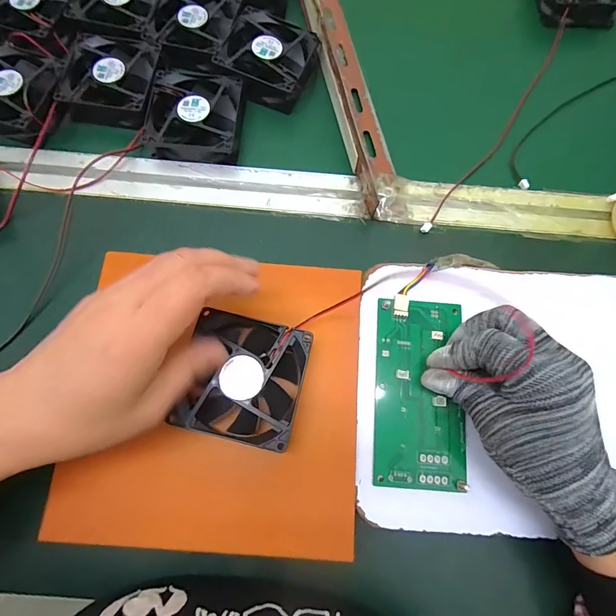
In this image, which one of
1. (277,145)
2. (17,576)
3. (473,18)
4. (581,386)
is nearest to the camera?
(581,386)

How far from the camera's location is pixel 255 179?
13.41 inches

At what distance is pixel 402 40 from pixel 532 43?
0.521 feet

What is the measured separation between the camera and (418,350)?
0.929 feet

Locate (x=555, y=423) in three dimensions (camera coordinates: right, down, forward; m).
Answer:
(0.133, 0.062, 0.202)

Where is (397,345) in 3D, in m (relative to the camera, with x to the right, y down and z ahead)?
(0.068, 0.028, 0.285)

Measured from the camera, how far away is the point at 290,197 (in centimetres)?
33.9

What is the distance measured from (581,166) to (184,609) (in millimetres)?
591

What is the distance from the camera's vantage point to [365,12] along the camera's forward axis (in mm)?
462

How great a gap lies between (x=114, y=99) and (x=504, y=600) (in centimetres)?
52.3

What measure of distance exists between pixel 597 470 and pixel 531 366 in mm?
65

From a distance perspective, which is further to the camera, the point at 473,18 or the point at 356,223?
the point at 473,18

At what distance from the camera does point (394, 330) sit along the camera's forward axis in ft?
0.94

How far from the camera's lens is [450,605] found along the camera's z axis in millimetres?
261

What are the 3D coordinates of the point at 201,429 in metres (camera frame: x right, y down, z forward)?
(-0.069, 0.078, 0.242)

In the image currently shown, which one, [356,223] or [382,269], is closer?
[382,269]

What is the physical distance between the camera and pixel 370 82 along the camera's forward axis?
516 mm

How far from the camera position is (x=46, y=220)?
0.35 metres

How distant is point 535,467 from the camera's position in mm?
209

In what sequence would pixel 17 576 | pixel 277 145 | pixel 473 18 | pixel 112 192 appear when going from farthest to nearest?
pixel 473 18 > pixel 277 145 > pixel 112 192 > pixel 17 576

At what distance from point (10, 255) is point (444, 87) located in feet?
1.83

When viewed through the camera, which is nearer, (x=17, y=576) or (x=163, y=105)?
(x=17, y=576)

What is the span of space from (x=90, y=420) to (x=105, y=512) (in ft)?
0.35
